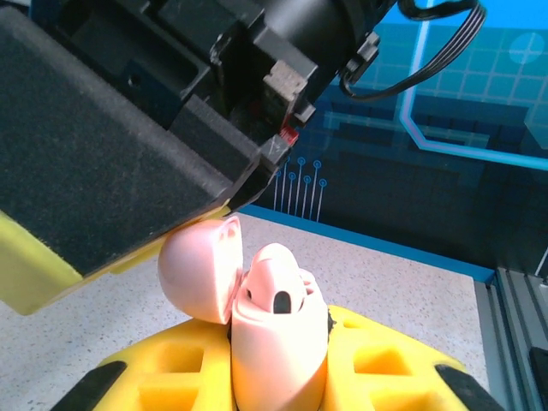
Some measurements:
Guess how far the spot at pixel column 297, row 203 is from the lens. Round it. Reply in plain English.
The spot at pixel column 297, row 203 has a depth from the camera of 78cm.
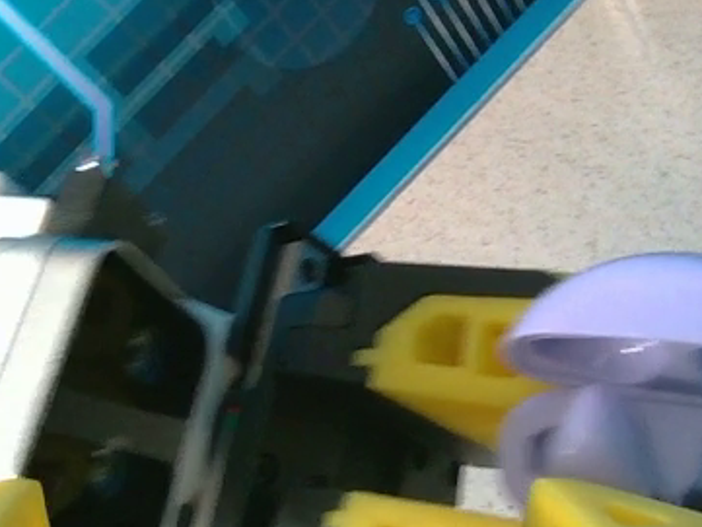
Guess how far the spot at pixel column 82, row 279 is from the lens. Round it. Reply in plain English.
The spot at pixel column 82, row 279 has a depth from the camera of 10cm.
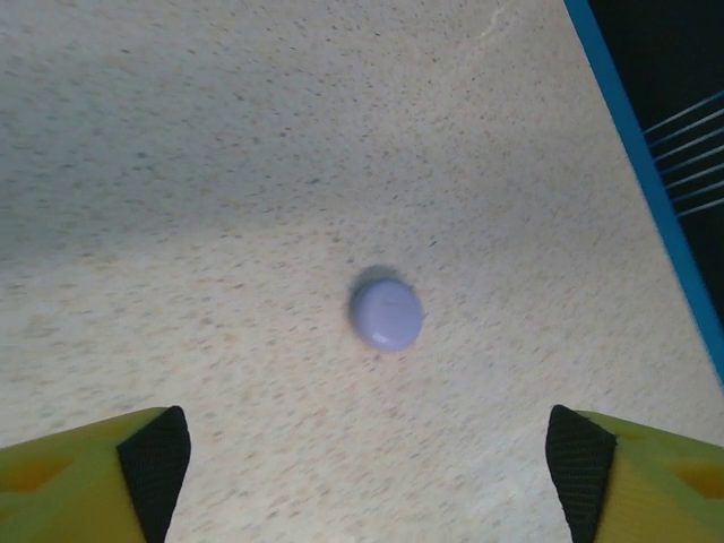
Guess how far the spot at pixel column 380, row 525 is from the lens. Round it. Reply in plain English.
The spot at pixel column 380, row 525 has a depth from the camera of 27cm.
